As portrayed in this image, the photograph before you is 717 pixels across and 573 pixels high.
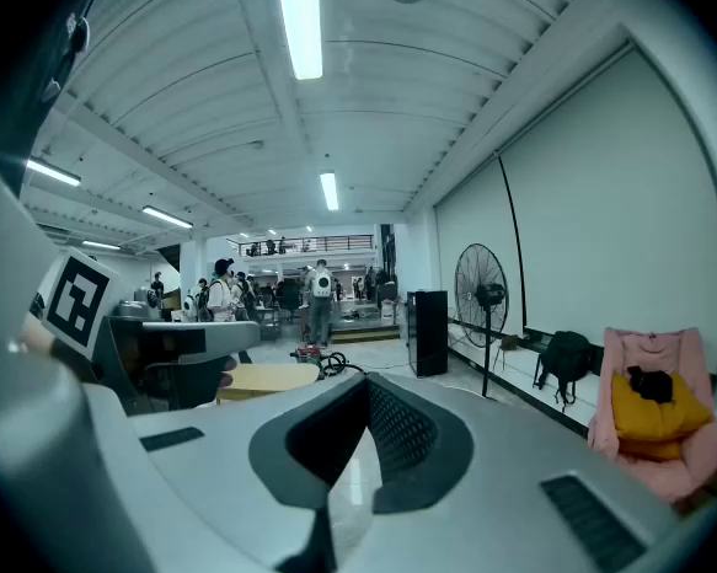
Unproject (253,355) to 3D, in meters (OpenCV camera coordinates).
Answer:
(-1.966, 1.302, 3.153)

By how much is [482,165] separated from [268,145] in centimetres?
270.1

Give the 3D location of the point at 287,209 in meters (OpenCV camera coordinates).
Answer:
(-1.649, -1.752, 3.959)

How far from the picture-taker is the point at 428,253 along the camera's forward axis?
3382 millimetres

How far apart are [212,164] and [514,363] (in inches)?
174.33

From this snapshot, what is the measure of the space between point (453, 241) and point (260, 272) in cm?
516.6

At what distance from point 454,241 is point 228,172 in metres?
3.729

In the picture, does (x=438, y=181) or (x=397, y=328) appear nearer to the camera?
(x=438, y=181)

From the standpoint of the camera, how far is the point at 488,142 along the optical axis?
1.433 m

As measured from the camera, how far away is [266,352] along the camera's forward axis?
11.049 ft

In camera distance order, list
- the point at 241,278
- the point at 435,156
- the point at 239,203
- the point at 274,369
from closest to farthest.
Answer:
1. the point at 274,369
2. the point at 435,156
3. the point at 239,203
4. the point at 241,278

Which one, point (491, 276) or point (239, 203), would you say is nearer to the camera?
point (491, 276)

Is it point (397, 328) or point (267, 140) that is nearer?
point (267, 140)

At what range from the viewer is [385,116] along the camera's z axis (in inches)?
60.89

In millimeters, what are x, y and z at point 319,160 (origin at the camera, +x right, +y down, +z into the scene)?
(-576, -1781, 2316)

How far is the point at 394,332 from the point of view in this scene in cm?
400.5

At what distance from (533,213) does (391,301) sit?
11.548ft

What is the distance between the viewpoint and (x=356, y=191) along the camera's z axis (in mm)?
3307

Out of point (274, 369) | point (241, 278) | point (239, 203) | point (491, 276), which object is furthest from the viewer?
point (241, 278)

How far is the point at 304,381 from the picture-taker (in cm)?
138.0

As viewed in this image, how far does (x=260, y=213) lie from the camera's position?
394.0 cm

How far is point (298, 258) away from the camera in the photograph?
17.225 feet

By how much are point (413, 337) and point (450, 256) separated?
1.615m
